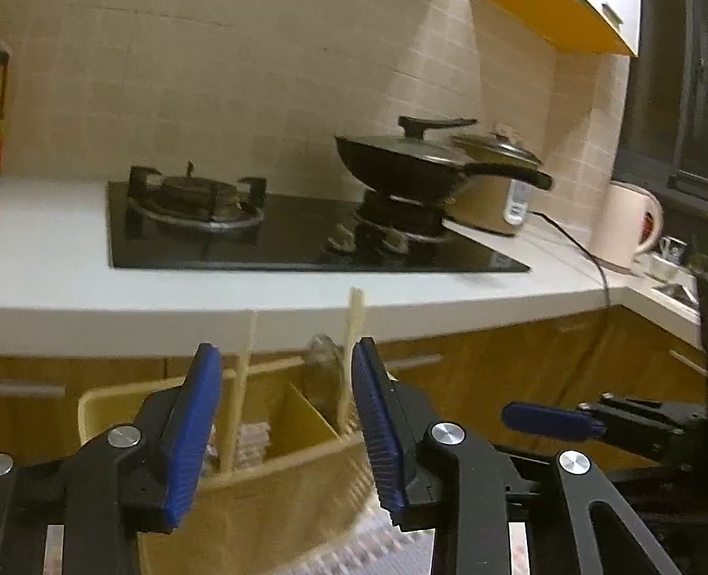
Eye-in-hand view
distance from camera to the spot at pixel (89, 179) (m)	0.694
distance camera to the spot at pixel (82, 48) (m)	0.621
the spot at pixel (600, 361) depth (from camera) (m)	0.987
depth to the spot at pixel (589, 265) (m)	1.019
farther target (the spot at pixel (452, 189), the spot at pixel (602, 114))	spot at pixel (602, 114)
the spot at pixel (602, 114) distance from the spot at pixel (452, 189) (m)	1.011
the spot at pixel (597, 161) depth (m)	1.377
